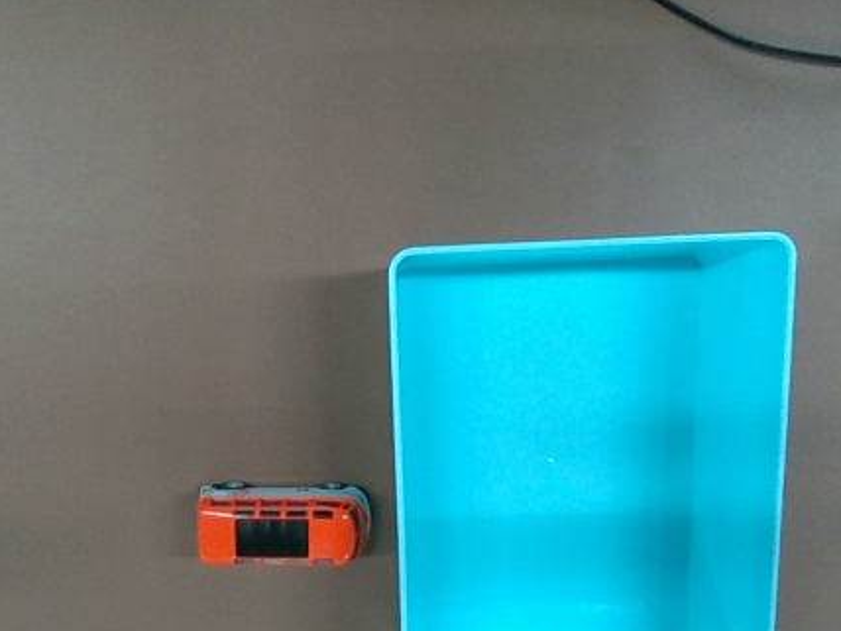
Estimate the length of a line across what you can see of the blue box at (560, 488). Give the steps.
Real size ~ 25.3 cm
Edges: (398, 494), (783, 481)
Size in the image = sqrt((783 - 398)**2 + (494 - 481)**2) = 385 px
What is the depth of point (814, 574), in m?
0.583
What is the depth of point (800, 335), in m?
0.552
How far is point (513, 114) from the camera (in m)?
0.526
